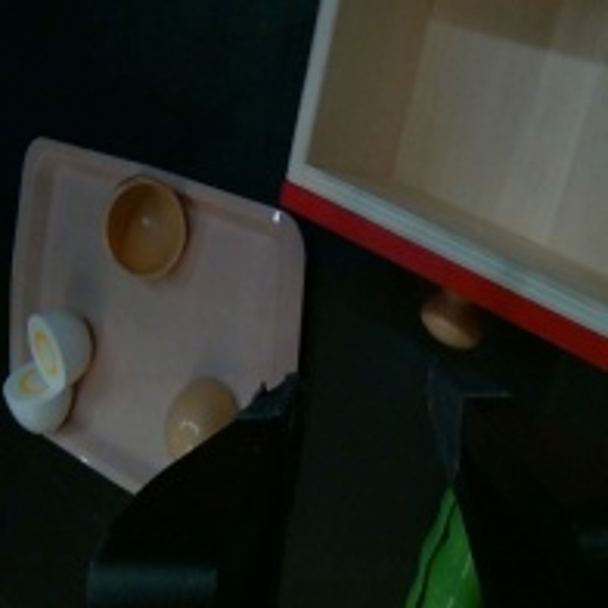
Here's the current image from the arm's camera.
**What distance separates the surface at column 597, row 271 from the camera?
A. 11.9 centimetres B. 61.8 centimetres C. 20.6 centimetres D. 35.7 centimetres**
C

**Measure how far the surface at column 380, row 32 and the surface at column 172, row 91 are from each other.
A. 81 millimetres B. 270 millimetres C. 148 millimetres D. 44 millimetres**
C

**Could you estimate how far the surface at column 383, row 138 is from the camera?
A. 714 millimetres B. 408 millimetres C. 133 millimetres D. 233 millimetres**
D

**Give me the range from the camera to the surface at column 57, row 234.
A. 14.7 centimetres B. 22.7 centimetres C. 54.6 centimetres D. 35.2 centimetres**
D

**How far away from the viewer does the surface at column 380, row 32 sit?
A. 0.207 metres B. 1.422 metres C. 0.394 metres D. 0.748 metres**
A

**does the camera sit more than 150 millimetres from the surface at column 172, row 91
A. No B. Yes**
B

